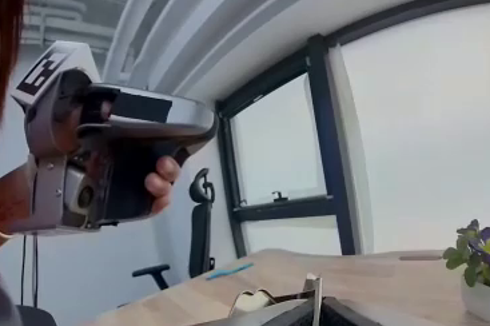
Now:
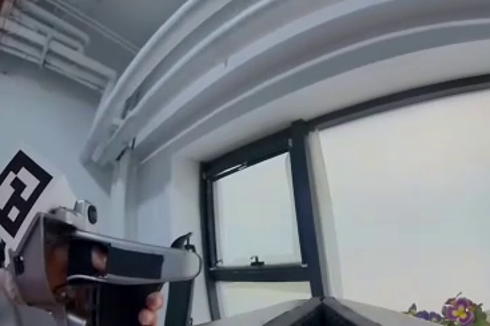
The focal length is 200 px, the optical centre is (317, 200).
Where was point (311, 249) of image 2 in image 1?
[337, 179]
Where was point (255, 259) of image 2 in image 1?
[278, 195]
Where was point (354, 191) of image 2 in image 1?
[385, 111]
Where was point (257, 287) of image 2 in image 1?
[281, 225]
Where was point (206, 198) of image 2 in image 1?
[224, 137]
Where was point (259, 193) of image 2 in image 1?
[279, 123]
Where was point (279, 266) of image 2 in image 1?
[303, 200]
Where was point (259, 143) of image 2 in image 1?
[275, 69]
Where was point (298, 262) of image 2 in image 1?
[323, 194]
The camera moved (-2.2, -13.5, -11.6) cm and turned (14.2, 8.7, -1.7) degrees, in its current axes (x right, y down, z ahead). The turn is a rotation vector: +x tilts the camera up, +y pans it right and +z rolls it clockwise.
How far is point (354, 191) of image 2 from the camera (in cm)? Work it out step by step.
Match in image 1: (385, 111)
Lens distortion: too large to triangulate
Depth by eye ≈ 112.8 cm
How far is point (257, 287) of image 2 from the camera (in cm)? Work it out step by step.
Match in image 1: (281, 225)
Lens distortion: too large to triangulate
Depth by eye ≈ 127.6 cm
